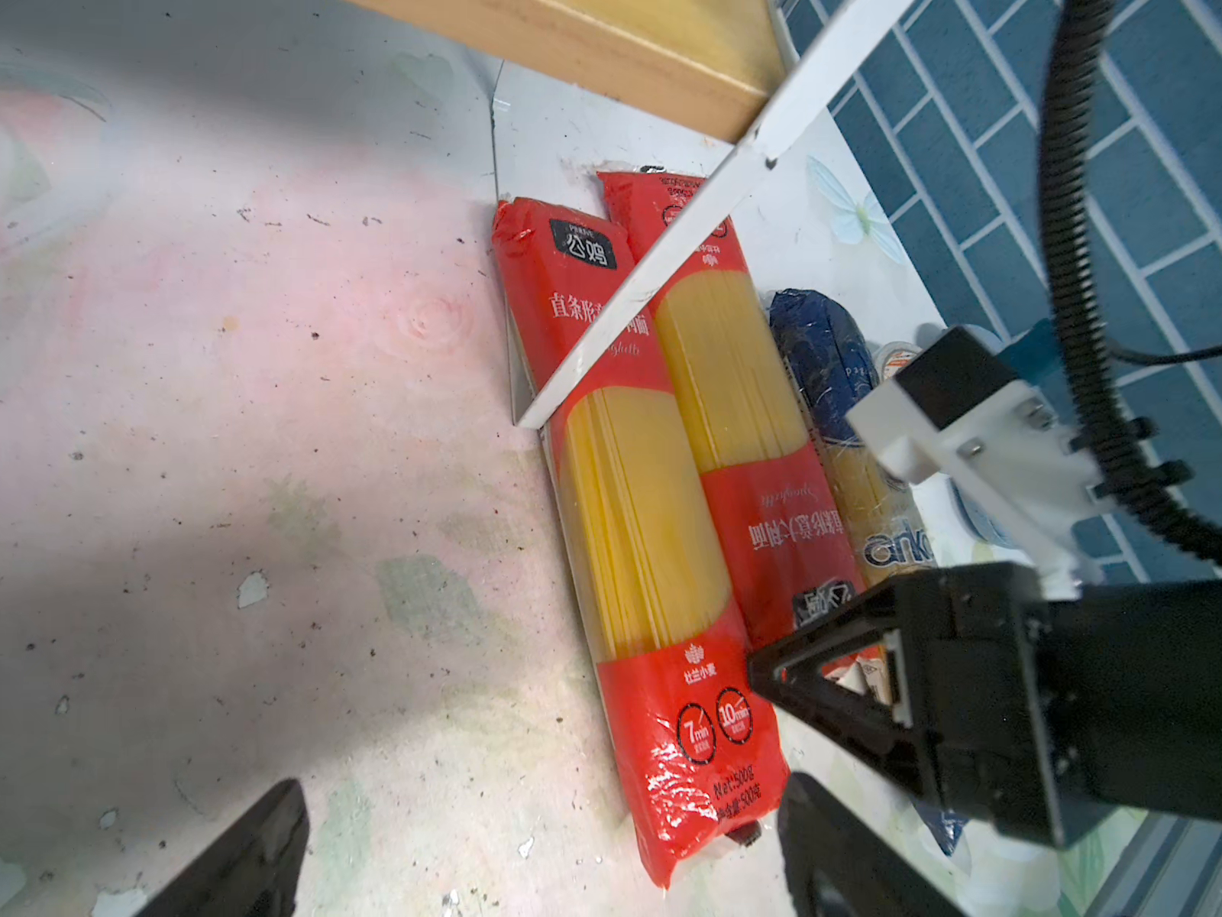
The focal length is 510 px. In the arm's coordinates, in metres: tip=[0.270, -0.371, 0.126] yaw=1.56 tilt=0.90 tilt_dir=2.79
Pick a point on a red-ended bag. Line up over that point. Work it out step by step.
Red-ended bag: at (693, 730)
Where the gripper would land: (424, 741)
Offset right in the image ~ 0.097 m
Offset up in the image ~ 0.003 m
Image right, in the arm's axes = (cos(yaw), sin(yaw)) = (cos(1.56), sin(1.56)) = (0.011, 1.000)
Image up, in the arm's axes = (-sin(yaw), cos(yaw)) = (-1.000, 0.011)
Move = offset right * image right + offset up * image up = 0.097 * (0.011, 1.000) + 0.003 * (-1.000, 0.011) = (-0.002, 0.097) m
New position = tip + move = (0.270, -0.371) + (-0.002, 0.097) = (0.268, -0.274) m
Distance to move = sqrt((-0.002)**2 + 0.097**2) = 0.097 m
Already lined up (within 0.02 m)? 0.097 >= 0.02, so no
